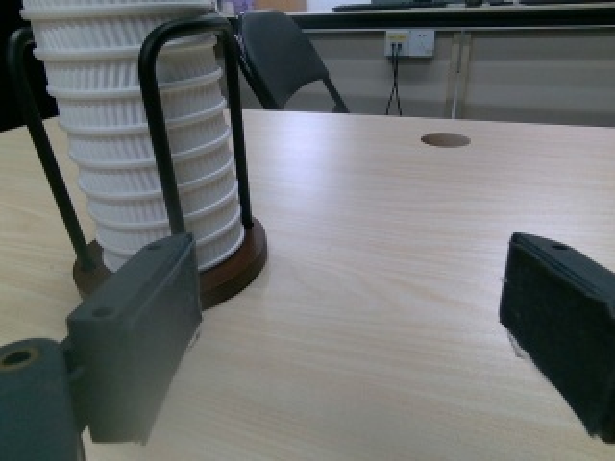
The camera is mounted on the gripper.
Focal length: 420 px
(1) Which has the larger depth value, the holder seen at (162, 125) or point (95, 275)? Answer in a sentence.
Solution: Point (95, 275) is more distant.
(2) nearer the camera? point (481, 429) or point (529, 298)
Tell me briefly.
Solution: Point (529, 298), by the look of it.
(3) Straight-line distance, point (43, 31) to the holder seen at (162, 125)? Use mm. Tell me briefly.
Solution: 60 mm
